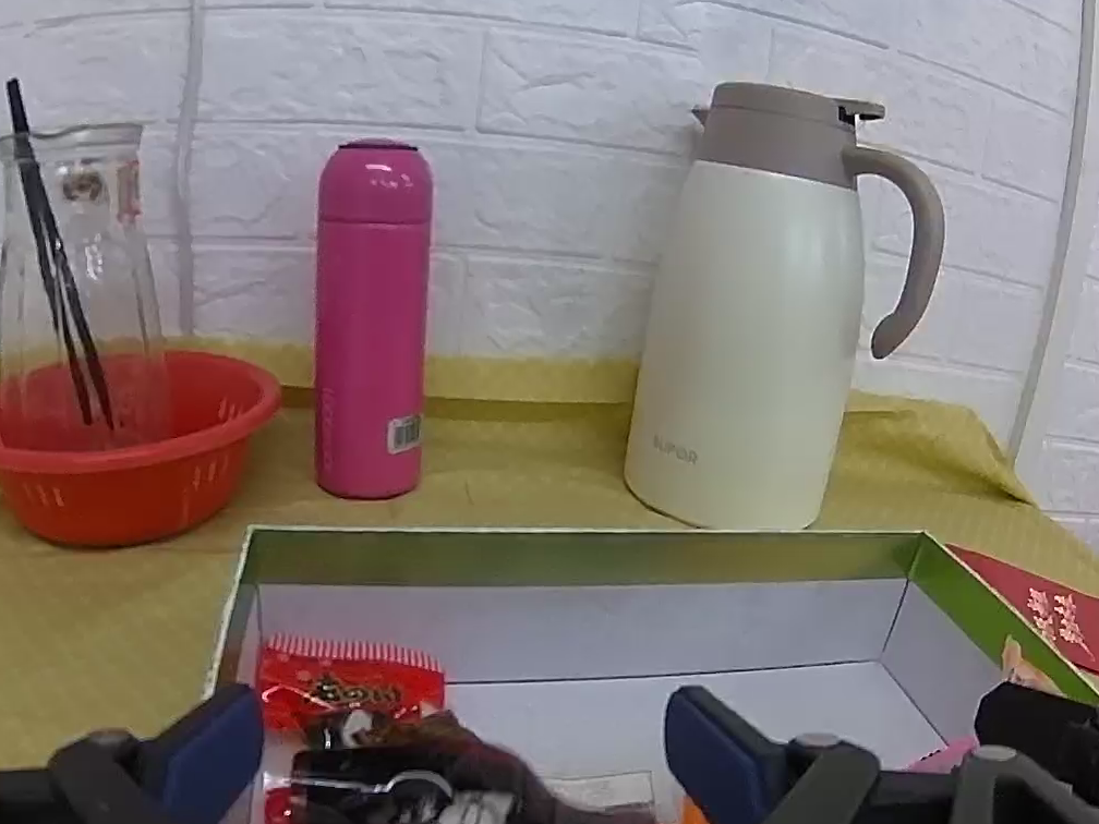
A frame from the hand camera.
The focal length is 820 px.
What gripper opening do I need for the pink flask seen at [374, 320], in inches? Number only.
2.4
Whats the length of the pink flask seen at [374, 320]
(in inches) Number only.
7.8
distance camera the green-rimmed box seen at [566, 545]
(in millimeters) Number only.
286
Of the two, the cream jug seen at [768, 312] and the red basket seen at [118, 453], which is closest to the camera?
red basket
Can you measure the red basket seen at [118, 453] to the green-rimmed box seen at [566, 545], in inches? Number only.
7.9
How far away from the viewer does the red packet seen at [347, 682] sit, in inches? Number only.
10.8
